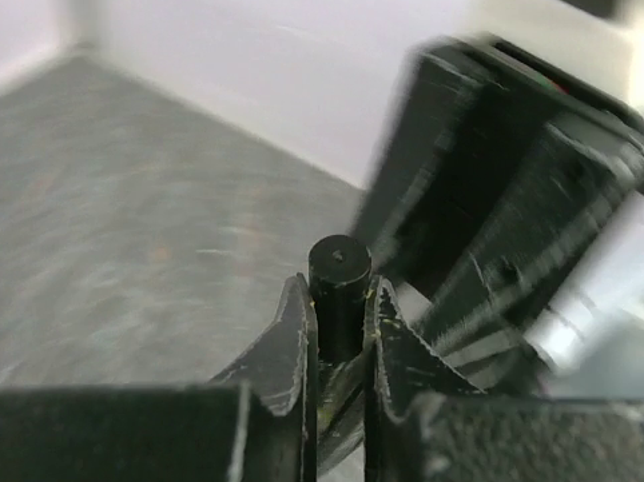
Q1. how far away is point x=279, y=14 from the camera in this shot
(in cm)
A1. 72.5

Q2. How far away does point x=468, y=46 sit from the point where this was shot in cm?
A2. 14.5

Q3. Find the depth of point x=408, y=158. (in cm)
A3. 14.8

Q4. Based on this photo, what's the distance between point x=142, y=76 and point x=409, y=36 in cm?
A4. 43.3

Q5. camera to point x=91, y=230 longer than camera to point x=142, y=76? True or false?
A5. False

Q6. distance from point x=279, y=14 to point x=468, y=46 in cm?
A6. 64.4

